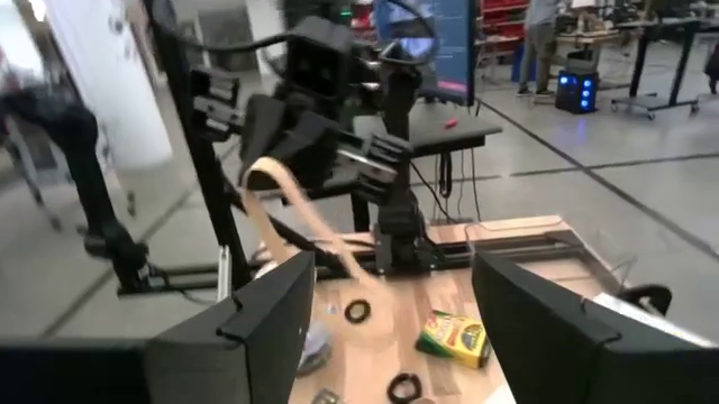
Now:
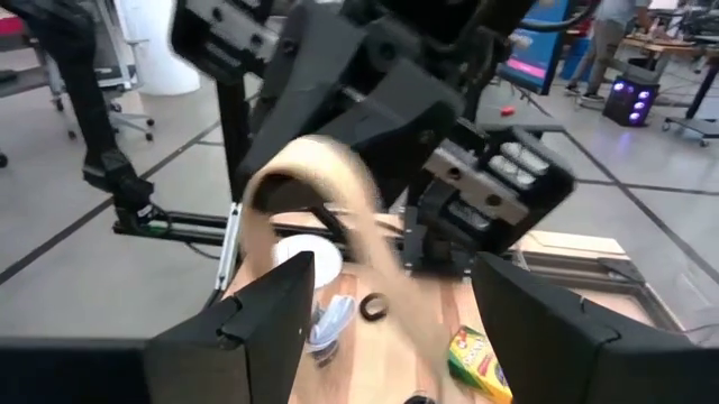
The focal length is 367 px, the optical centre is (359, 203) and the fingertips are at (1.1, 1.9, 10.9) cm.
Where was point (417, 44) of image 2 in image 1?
[312, 102]
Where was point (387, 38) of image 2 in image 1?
[297, 103]
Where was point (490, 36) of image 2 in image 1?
[355, 87]
